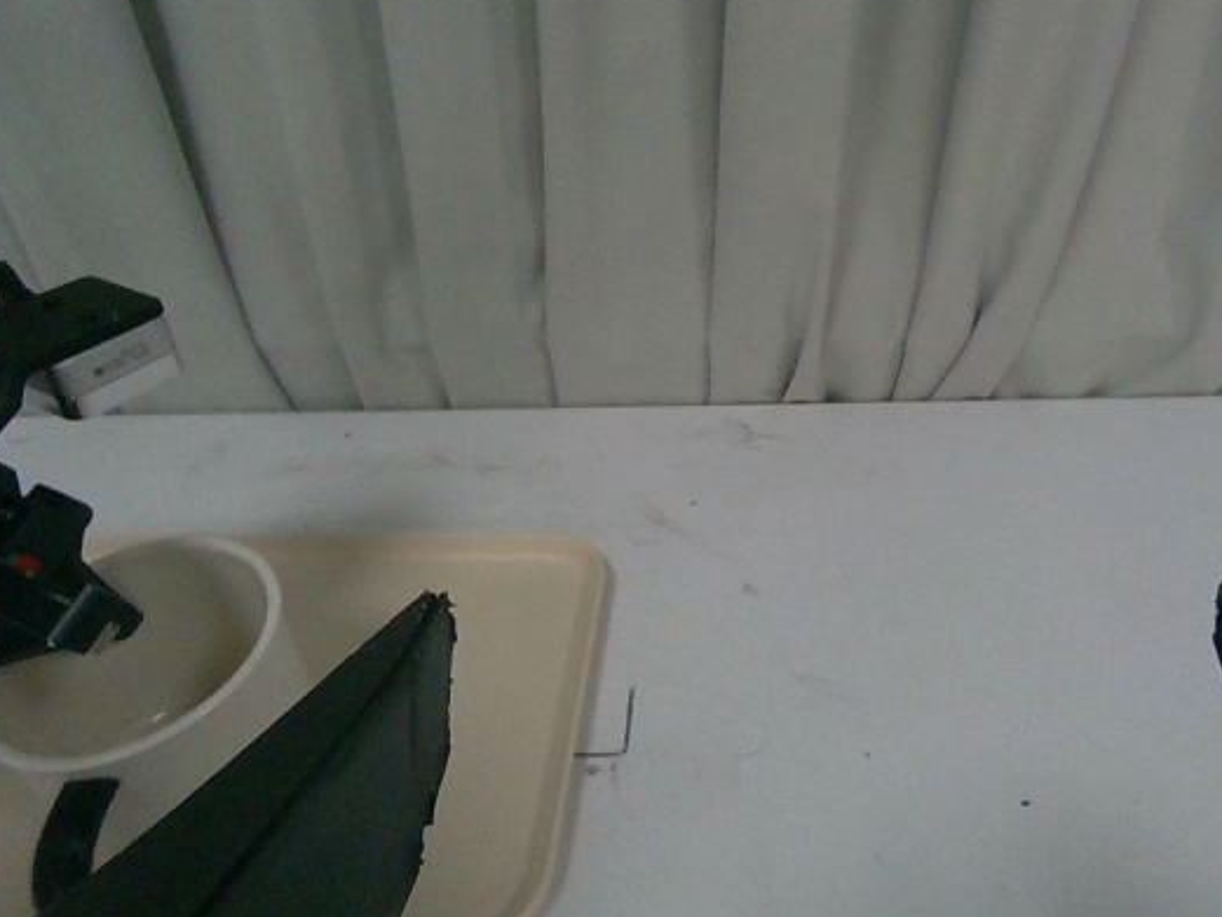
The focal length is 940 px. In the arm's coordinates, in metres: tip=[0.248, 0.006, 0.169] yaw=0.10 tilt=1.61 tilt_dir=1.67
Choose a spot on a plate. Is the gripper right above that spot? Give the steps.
Plate: pixel (521, 756)
Where the gripper would land: below the picture
Error right in the picture ≈ -0.099 m
Error up in the picture ≈ 0.200 m
Picture right, in the arm's axes = (cos(yaw), sin(yaw)) = (cos(0.10), sin(0.10)) = (0.995, 0.100)
Picture up, in the arm's axes = (-sin(yaw), cos(yaw)) = (-0.100, 0.995)
Move = error right × picture right + error up × picture up = -0.099 × (0.995, 0.100) + 0.200 × (-0.100, 0.995) = (-0.119, 0.189) m
New position = tip + move = (0.248, 0.006) + (-0.119, 0.189) = (0.129, 0.195) m
Length of the move = √((-0.119)² + 0.189²) = 0.223 m
Lined up (within 0.02 m)? 0.223 ≥ 0.02, so no
